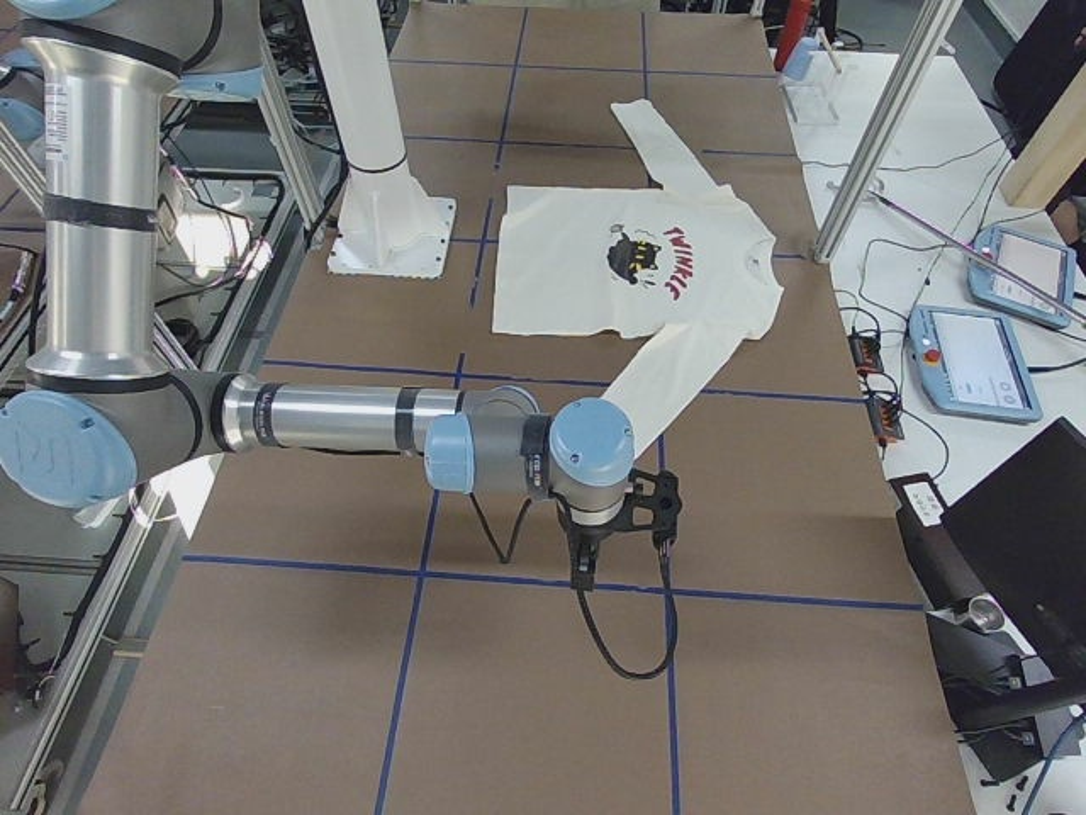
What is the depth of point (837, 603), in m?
0.993
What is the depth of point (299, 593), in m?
1.002
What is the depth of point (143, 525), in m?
1.834
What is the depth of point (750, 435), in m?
1.174
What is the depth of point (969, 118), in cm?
197.9
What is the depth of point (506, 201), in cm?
156.2
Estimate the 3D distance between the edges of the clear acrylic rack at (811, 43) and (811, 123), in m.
0.237
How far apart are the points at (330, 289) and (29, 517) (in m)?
1.285
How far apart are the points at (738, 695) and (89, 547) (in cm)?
181.4
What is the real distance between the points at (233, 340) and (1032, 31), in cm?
431.4
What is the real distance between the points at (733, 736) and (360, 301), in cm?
107.1
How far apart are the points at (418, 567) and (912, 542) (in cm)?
84.5
